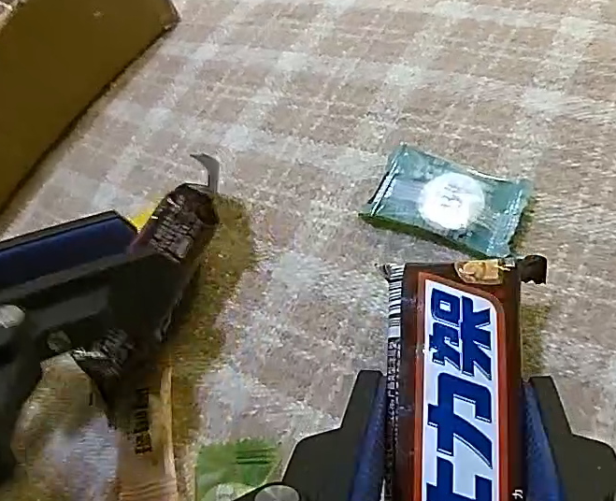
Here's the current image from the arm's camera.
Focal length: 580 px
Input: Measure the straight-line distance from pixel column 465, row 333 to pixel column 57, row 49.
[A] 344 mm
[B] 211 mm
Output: B
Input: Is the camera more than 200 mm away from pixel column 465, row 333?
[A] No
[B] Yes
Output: A
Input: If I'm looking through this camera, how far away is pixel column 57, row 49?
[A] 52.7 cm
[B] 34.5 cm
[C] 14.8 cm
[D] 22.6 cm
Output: D
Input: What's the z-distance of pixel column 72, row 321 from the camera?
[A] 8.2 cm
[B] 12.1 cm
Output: B
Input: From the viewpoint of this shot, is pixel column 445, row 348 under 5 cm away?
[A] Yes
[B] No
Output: B
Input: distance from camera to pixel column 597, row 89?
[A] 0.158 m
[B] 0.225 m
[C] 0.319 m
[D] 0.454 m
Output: A
